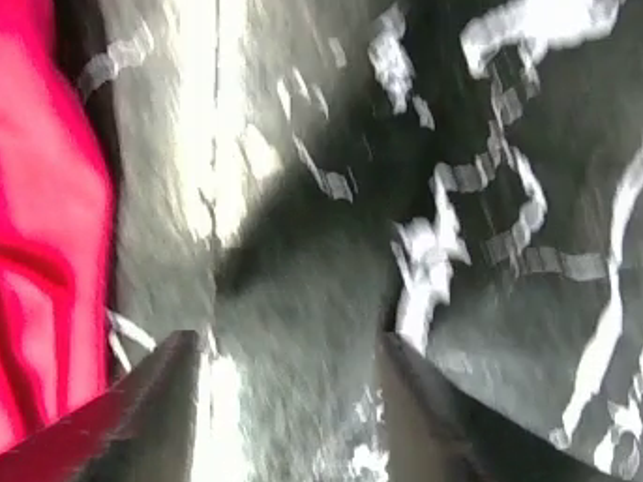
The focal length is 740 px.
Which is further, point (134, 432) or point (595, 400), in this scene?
point (595, 400)

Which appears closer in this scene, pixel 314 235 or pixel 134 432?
pixel 134 432

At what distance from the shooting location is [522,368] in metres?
0.148

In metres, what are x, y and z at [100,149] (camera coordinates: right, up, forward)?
(-0.044, 0.018, 0.144)

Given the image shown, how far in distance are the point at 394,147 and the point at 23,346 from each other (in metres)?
0.092

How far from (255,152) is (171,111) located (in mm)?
18

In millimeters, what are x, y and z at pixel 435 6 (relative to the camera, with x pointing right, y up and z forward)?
(18, 37, 118)

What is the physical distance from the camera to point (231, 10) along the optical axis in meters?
0.125

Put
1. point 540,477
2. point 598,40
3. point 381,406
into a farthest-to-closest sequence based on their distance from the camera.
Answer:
1. point 381,406
2. point 598,40
3. point 540,477

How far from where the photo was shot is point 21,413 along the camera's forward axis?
6.43 inches

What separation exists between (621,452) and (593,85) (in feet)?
0.259

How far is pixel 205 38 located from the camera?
0.128m

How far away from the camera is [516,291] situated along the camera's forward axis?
139 mm

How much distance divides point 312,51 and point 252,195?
0.031 metres

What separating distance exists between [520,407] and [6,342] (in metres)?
0.110

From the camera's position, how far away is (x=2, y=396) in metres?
0.158

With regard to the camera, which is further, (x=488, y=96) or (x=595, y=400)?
(x=595, y=400)

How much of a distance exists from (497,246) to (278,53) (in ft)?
0.172

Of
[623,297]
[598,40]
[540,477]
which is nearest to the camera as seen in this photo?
[540,477]

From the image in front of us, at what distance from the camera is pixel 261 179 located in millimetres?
140

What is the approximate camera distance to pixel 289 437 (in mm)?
172

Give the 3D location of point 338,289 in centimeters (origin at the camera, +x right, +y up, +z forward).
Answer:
(0.3, -1.0, 14.8)

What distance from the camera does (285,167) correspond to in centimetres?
13.7
